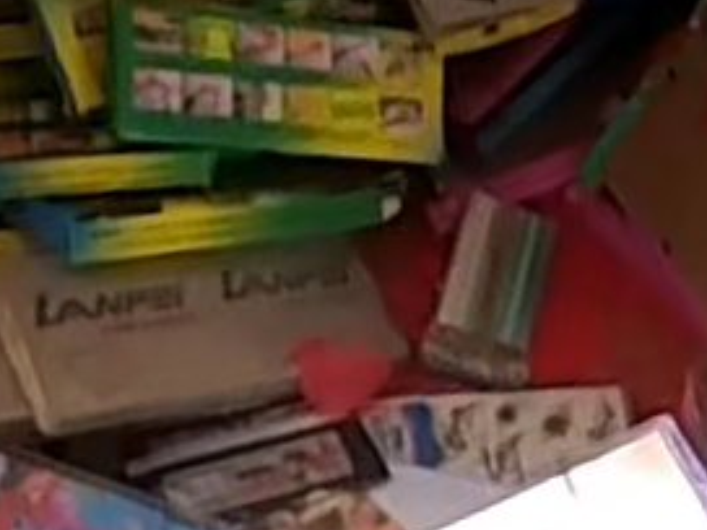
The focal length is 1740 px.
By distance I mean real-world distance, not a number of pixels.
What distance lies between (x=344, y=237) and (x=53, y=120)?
6.66 inches

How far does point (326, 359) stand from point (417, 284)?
8.9cm

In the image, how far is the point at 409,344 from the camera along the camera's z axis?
93.4 centimetres

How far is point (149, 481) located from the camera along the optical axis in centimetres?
85.6

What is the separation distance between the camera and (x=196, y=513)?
851 millimetres

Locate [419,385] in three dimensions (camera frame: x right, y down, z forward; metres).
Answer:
(0.036, 0.065, 0.928)

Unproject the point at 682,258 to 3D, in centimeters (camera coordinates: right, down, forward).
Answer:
(17.9, -0.4, 93.6)

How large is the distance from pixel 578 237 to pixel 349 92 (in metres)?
0.169

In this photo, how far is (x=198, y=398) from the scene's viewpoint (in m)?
0.853

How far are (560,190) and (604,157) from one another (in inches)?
1.91

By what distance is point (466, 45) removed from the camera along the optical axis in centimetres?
91.8

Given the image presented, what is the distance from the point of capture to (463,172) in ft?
3.211

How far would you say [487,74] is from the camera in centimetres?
96.4

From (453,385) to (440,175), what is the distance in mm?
124

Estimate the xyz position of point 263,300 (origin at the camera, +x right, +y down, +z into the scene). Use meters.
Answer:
(-0.046, 0.018, 0.902)

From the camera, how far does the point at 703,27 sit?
895 mm

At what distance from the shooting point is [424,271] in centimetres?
96.3
